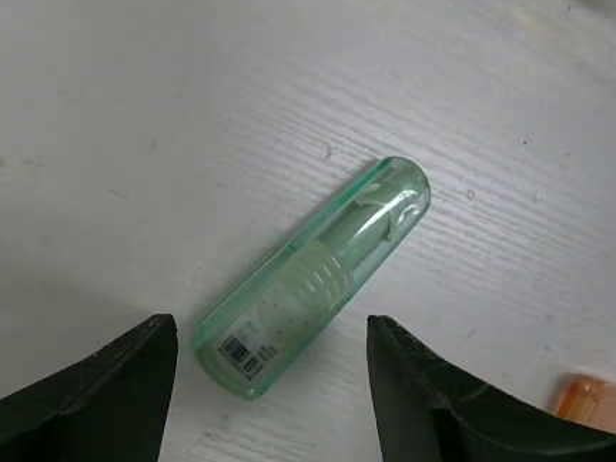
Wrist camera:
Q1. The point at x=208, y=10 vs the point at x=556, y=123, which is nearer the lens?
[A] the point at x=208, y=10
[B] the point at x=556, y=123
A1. A

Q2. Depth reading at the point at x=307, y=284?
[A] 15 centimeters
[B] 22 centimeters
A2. A

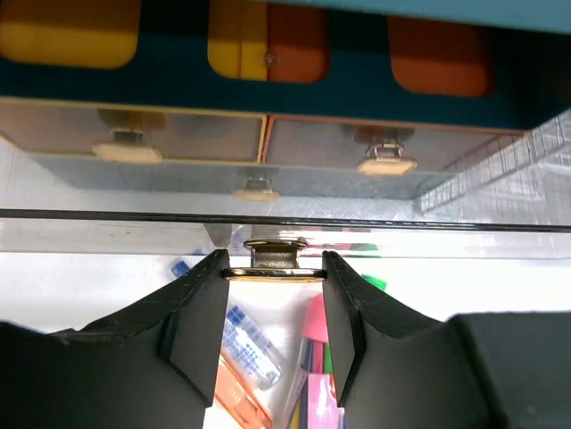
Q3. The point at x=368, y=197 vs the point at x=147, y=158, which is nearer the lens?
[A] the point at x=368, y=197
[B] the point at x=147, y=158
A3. B

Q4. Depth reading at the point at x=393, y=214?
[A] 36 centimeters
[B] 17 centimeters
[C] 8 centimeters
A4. A

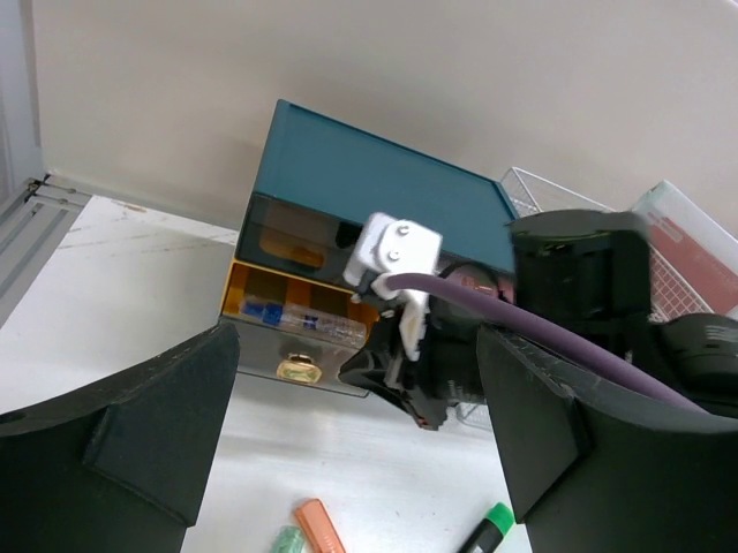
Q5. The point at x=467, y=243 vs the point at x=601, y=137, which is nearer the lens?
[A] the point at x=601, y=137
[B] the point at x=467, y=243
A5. B

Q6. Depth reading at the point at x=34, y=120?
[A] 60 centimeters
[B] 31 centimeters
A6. A

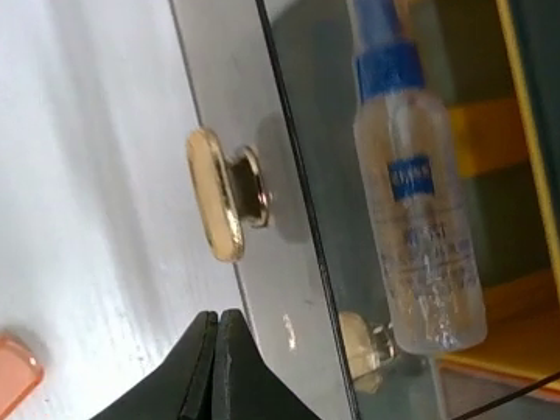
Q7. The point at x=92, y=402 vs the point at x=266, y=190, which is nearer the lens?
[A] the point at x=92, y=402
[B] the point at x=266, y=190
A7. B

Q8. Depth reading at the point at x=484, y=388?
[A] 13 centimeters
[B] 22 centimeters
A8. B

